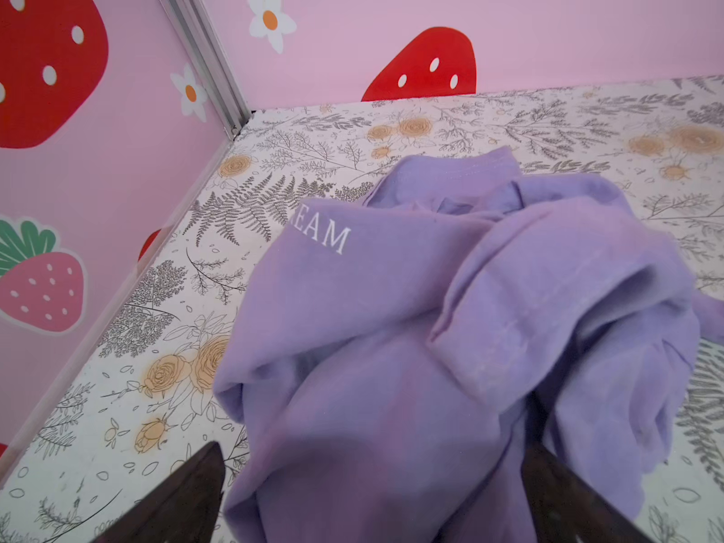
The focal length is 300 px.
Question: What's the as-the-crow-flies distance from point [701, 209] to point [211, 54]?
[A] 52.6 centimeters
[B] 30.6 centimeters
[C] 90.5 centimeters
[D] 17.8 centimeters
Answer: A

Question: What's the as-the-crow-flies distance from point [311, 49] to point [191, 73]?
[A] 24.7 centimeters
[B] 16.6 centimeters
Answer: B

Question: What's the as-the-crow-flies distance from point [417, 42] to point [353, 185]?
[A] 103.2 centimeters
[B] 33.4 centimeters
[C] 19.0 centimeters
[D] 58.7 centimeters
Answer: C

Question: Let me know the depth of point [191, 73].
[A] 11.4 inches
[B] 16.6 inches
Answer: B

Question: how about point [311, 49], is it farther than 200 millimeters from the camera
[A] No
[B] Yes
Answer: B

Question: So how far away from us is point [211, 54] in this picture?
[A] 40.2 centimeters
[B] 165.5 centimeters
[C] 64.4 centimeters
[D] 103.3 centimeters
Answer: A

